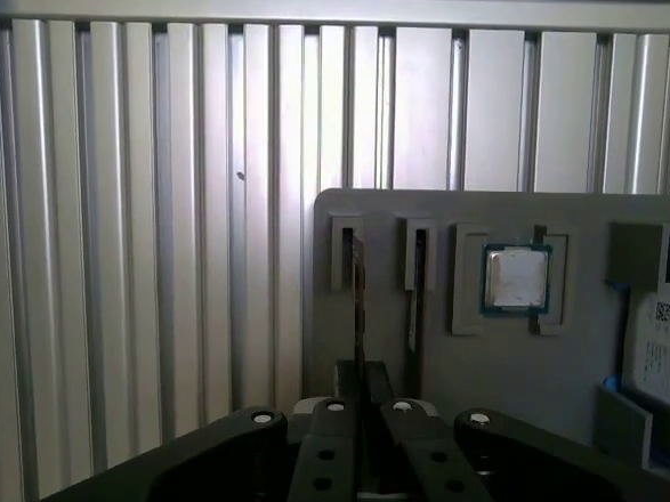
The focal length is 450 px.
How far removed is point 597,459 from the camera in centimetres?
9.4

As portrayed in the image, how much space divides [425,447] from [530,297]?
0.163 meters

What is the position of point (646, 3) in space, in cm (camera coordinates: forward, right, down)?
(24.1, 16.6, -13.2)

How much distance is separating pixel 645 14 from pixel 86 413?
14.79 inches

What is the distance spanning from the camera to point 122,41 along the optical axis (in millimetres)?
232

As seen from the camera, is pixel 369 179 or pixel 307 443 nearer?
pixel 307 443

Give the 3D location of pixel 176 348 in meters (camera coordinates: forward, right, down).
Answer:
(0.248, -0.088, 0.054)

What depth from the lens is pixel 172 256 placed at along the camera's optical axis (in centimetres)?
24.3

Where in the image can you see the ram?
(356, 274)

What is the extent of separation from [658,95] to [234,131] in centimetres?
23.1

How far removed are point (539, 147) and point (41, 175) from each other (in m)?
0.268

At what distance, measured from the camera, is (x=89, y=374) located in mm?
248

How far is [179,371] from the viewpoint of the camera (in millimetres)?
250

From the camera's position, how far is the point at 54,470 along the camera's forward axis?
0.827 ft

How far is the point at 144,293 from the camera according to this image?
0.244 meters

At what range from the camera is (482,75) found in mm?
241

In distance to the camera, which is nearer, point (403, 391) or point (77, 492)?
point (77, 492)
